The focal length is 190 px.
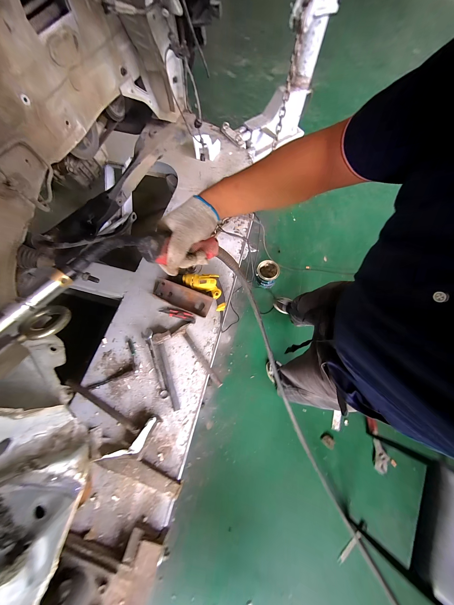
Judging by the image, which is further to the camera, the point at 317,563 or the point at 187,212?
the point at 317,563

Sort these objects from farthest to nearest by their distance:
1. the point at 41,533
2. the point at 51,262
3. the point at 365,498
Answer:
the point at 365,498 > the point at 51,262 > the point at 41,533

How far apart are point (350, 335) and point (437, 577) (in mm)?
1131

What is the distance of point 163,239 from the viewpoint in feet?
1.028

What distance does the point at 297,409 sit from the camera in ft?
3.984

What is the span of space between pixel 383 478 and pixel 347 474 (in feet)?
0.640

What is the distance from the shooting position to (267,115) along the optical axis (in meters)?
1.328

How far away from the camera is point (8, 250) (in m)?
0.442

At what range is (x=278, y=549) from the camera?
1.063 metres

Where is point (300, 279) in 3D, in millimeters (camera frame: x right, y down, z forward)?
(585, -180, 1540)

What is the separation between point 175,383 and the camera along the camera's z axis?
80.0cm

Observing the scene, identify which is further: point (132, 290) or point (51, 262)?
point (132, 290)

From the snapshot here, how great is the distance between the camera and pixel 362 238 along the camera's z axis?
4.960ft

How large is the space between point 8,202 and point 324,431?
1649 mm

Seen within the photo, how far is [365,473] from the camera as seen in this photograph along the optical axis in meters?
1.096

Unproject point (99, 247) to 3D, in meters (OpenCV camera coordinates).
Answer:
(-0.167, -0.073, 0.253)

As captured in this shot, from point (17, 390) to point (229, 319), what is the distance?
3.688 feet

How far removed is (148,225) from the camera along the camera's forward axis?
5.459 ft

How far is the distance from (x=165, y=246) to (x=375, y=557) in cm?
192.1

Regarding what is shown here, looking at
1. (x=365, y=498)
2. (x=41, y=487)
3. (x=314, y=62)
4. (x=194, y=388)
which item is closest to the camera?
(x=41, y=487)

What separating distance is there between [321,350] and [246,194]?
0.464m

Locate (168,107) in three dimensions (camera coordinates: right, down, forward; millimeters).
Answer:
(-210, -702, 697)
